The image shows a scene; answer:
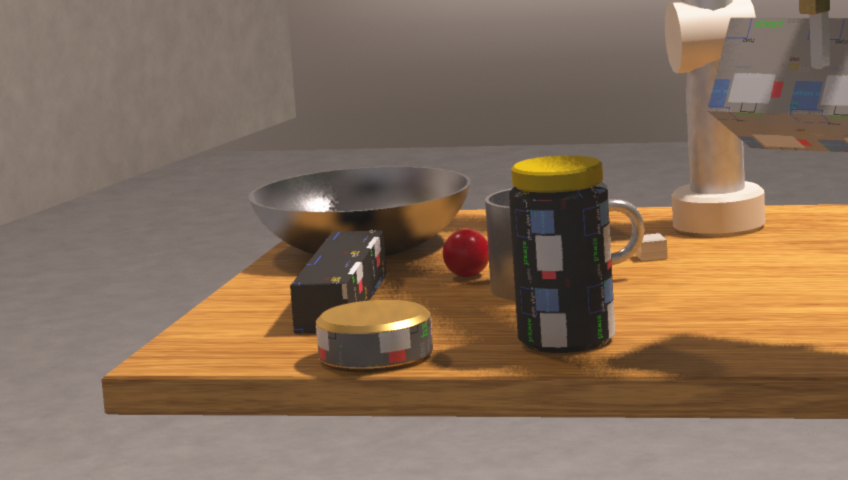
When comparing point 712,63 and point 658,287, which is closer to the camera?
point 658,287

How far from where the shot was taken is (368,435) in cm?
430.8

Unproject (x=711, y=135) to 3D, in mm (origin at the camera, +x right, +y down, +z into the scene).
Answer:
(248, -90, 2243)

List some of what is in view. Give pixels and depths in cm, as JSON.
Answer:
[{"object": "box", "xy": [338, 276], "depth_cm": 202.5}, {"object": "jar", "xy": [561, 254], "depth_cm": 188.5}]

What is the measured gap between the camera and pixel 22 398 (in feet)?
15.359

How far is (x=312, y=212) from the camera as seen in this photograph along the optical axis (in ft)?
7.223

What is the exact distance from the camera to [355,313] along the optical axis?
6.305 feet

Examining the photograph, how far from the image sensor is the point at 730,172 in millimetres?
2252

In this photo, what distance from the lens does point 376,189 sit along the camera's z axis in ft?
7.798

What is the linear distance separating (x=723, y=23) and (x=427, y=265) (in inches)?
12.83

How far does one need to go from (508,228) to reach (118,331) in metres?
3.136

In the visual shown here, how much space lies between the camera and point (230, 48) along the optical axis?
7.134m

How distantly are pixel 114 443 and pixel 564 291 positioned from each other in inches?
101.04

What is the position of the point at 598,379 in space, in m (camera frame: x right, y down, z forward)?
(0.123, 0.098, 1.837)

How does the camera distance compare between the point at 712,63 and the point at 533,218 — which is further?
the point at 712,63

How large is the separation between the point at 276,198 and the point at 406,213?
0.178 m

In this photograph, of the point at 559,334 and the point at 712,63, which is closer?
the point at 559,334

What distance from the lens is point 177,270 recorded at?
5620 mm
